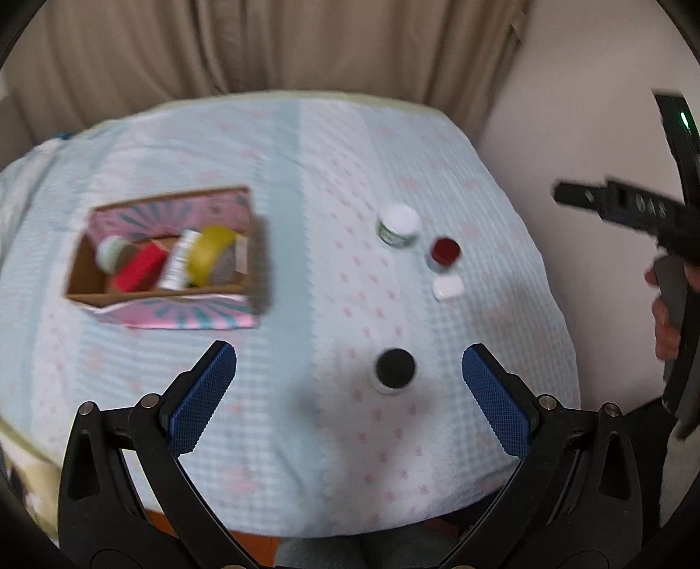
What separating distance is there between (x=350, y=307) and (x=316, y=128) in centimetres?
47.5

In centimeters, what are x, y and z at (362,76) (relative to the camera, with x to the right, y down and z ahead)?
(4.2, -60.4, 66.7)

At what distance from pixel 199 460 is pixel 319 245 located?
39.0 cm

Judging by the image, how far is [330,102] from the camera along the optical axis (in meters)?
0.68

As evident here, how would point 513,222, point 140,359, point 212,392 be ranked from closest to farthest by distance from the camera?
point 212,392
point 140,359
point 513,222

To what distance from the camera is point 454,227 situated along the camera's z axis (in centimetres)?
52.8

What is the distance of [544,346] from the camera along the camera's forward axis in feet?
1.35

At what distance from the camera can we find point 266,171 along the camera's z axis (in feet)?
1.73

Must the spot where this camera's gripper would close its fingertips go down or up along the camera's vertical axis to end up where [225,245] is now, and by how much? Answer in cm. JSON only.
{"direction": "up", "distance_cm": 7.3}

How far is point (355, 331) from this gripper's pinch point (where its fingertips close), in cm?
26.6

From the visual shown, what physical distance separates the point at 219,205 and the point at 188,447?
0.40 metres

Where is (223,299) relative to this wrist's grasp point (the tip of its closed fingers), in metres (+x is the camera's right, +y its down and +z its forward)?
(-0.151, -0.004, 0.169)

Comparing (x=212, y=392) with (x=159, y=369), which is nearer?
(x=212, y=392)

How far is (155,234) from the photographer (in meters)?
0.40

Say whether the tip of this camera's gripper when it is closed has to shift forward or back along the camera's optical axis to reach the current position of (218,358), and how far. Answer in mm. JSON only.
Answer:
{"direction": "back", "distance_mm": 40}

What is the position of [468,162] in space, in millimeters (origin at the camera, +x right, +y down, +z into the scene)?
(334, -310, 655)

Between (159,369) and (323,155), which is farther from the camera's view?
(323,155)

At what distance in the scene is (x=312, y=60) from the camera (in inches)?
24.11

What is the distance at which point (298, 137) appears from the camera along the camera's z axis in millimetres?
590

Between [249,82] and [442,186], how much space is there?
2.378 ft

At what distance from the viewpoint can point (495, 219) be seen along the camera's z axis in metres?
0.56

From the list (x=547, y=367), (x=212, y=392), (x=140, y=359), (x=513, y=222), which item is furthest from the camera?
(x=513, y=222)

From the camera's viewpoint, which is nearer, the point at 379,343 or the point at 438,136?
the point at 379,343

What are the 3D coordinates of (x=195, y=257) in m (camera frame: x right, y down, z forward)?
(-0.207, -0.022, 0.323)

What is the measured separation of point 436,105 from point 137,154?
36.53 inches

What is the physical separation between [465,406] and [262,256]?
40.4 centimetres

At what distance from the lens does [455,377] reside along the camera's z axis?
14.70 inches
